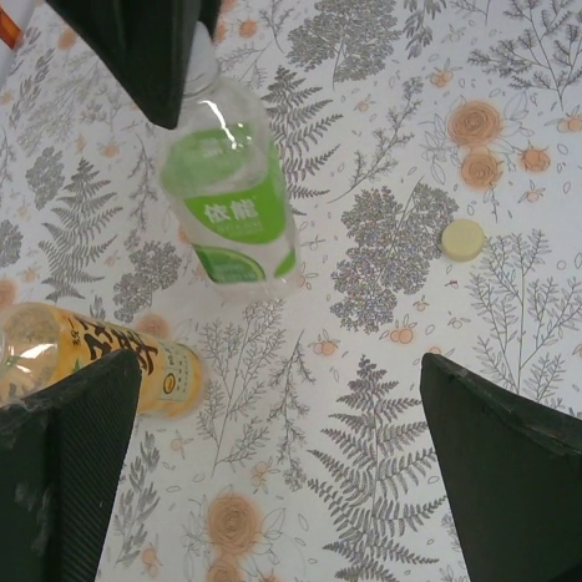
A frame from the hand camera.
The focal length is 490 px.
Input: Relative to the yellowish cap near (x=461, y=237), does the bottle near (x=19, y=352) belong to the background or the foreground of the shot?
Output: the foreground
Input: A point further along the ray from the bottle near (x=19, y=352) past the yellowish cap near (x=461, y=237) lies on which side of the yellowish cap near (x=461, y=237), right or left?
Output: right
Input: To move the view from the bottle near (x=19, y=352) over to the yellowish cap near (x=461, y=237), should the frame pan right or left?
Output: right
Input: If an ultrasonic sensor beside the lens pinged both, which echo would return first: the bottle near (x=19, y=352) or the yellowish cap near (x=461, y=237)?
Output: the bottle
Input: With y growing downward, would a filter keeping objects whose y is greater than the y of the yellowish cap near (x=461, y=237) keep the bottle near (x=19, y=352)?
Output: yes
